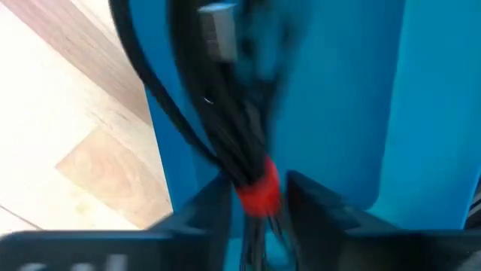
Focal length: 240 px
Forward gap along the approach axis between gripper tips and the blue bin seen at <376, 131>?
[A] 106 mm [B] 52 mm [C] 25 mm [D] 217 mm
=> [A] 106 mm
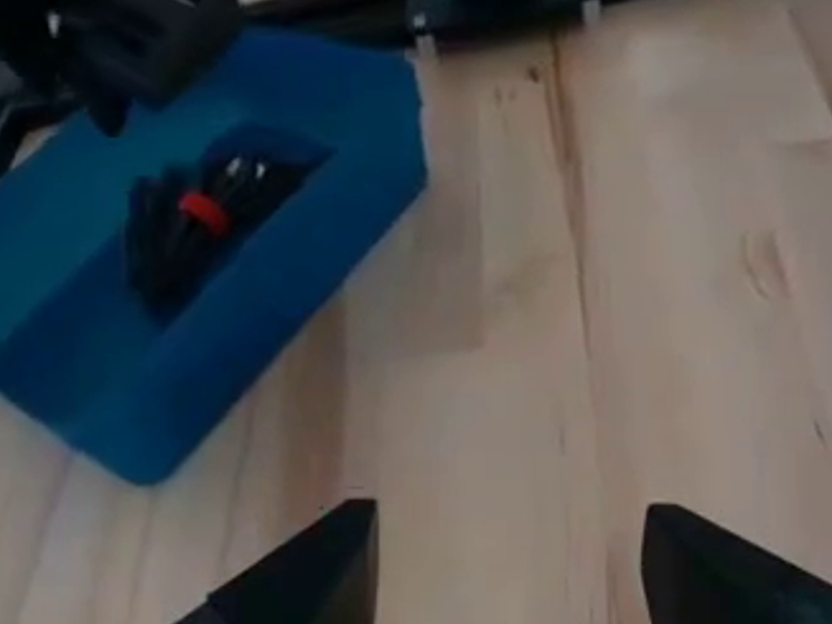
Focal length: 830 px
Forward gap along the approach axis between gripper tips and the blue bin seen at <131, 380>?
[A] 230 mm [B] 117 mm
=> [A] 230 mm
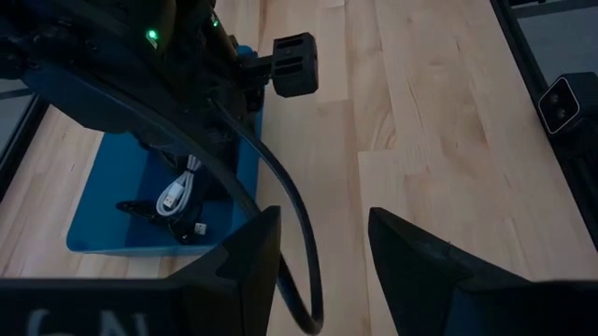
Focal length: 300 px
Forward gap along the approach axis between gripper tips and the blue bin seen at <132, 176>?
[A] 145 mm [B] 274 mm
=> [B] 274 mm
